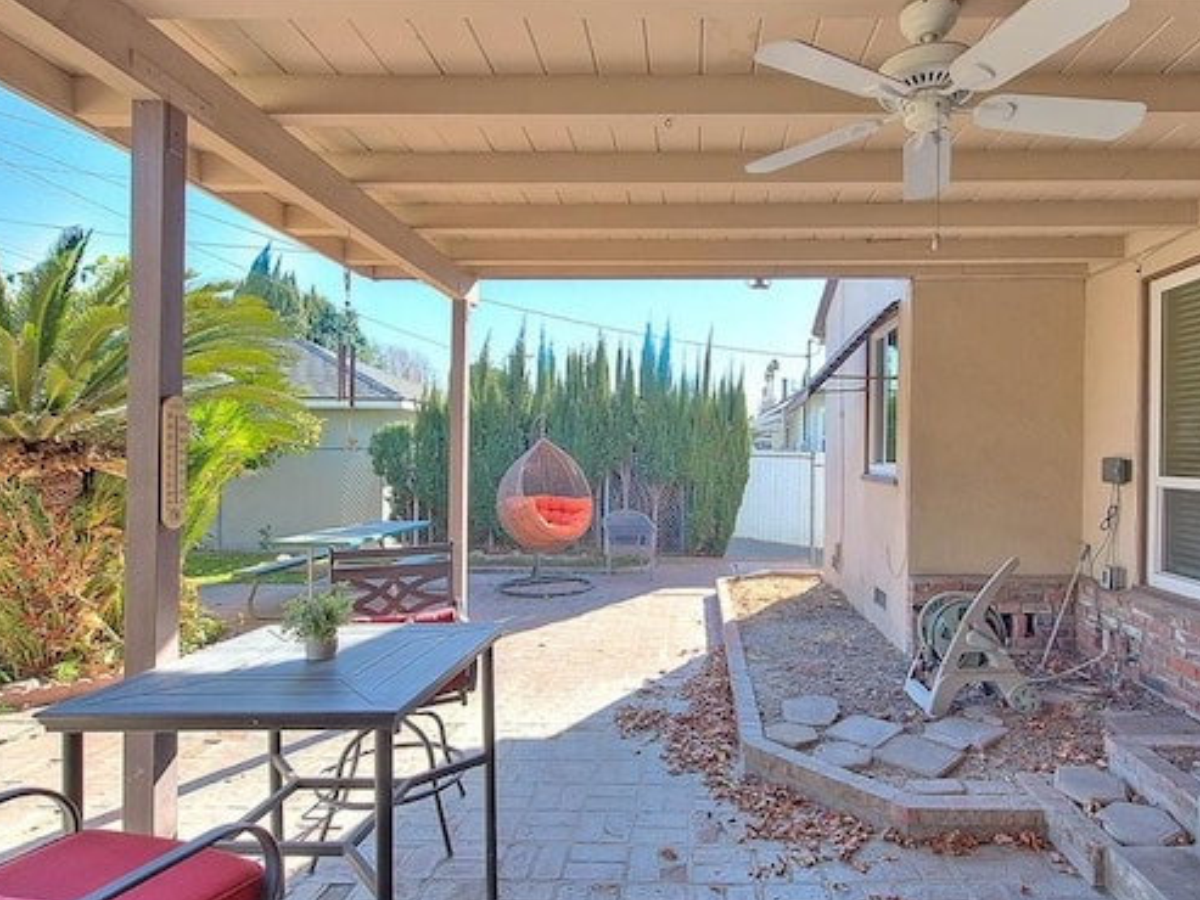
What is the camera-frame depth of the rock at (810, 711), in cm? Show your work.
Opposite edges: (781, 711), (840, 711)
Actual size across the view ~ 31.4 cm
Apparent size = 840 - 781 = 59 px
Focal length ~ 810 px
Distance = focal length * actual size / apparent size = 810 * 31.4 / 59 = 431.1 cm
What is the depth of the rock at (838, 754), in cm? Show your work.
Opposite edges: (815, 746), (871, 763)
Actual size across the view ~ 26.5 cm
Apparent size = sqrt((871 - 815)**2 + (763 - 746)**2) = 59 px
Distance = focal length * actual size / apparent size = 810 * 26.5 / 59 = 363.8 cm
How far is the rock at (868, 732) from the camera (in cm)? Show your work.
Opposite edges: (824, 734), (902, 729)
Actual size across the view ~ 38.9 cm
Apparent size = sqrt((902 - 824)**2 + (734 - 729)**2) = 78 px
Distance = focal length * actual size / apparent size = 810 * 38.9 / 78 = 404.0 cm
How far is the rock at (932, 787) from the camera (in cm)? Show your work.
Opposite edges: (905, 786), (965, 787)
Actual size across the view ~ 24.7 cm
Apparent size = sqrt((965 - 905)**2 + (787 - 786)**2) = 60 px
Distance = focal length * actual size / apparent size = 810 * 24.7 / 60 = 333.4 cm
